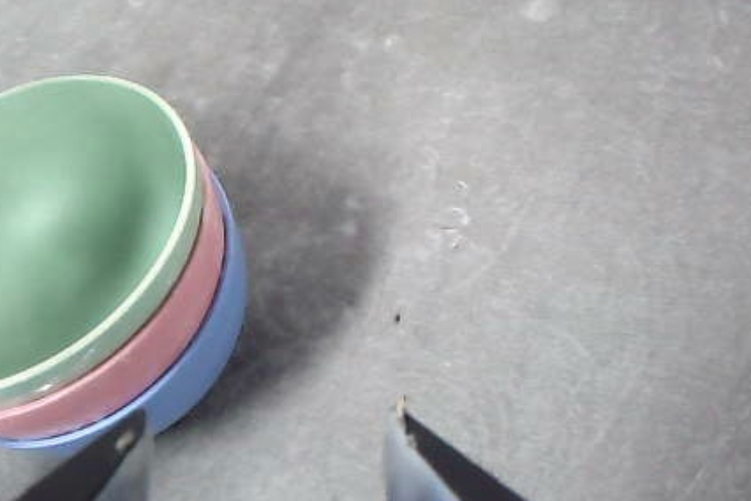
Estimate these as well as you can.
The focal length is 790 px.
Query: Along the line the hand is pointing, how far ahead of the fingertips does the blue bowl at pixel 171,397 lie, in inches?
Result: Roughly 6.1 in
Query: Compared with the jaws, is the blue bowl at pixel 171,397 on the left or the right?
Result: Left
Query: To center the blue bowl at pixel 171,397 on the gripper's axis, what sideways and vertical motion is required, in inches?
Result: Left by 1.5 in and down by 3.0 in
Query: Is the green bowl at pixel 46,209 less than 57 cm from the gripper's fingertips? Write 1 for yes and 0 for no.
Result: 1
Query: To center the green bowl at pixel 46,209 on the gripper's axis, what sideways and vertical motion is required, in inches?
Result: Left by 4.2 in and down by 1.4 in
